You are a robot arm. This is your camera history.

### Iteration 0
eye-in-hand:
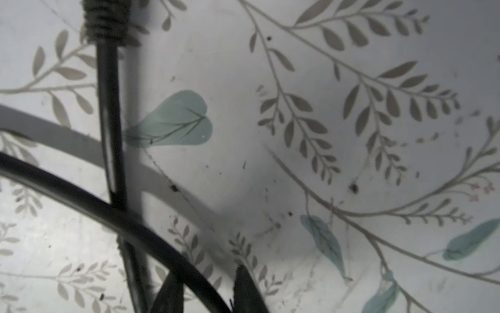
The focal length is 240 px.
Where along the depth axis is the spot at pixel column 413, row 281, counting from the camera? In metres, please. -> 0.14 m
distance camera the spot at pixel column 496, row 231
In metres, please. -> 0.14 m

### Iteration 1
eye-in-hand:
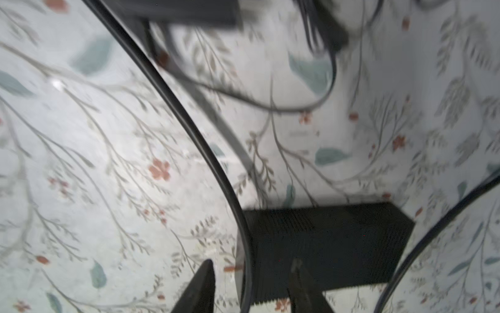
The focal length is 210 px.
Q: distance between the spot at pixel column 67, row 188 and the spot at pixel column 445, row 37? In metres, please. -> 0.26 m

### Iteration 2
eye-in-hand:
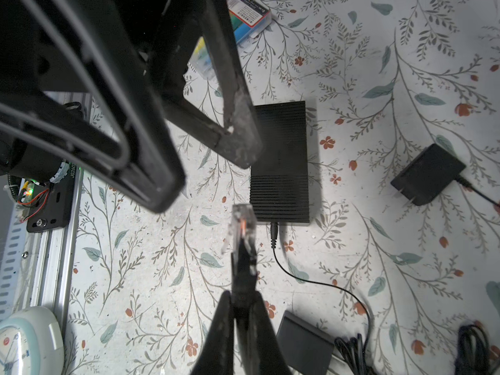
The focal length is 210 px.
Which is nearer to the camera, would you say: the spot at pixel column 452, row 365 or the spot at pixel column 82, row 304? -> the spot at pixel column 452, row 365
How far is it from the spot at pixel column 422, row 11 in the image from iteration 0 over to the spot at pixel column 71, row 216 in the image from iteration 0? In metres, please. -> 0.14 m
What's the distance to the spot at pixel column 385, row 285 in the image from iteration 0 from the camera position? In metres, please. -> 0.13 m
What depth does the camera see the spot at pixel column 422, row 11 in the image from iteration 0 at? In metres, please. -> 0.09 m
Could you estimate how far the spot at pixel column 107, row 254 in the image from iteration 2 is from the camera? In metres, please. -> 0.29 m
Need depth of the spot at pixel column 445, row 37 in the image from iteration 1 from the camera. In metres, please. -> 0.14 m
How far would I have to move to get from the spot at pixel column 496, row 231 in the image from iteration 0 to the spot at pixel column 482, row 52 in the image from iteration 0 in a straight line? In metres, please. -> 0.08 m
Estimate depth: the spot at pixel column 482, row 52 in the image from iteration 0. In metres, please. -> 0.11 m
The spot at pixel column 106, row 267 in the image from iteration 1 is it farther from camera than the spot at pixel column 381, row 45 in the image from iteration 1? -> yes
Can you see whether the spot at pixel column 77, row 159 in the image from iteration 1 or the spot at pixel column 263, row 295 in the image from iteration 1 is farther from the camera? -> the spot at pixel column 263, row 295 in the image from iteration 1
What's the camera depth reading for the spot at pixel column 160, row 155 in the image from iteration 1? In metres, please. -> 0.13 m
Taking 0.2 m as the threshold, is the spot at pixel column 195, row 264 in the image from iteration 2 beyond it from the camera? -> yes
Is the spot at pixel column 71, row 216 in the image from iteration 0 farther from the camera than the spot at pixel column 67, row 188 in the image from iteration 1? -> no
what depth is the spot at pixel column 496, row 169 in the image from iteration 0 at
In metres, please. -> 0.13 m
